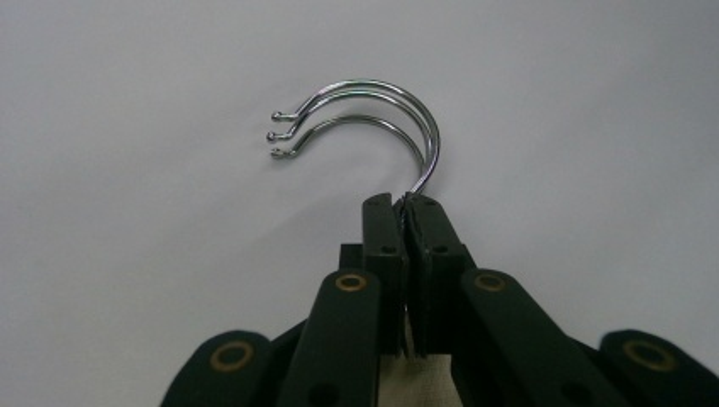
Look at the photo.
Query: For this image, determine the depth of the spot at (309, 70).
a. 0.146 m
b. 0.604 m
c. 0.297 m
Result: a
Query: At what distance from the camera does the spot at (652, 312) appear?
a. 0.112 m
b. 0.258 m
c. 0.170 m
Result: a
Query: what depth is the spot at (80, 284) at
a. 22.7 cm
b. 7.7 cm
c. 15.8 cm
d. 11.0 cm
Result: d
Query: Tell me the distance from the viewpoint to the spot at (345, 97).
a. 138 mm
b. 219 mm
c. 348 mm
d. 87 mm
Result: a
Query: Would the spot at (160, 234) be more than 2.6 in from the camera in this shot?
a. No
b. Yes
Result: b
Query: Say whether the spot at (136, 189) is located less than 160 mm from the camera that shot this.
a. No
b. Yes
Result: b
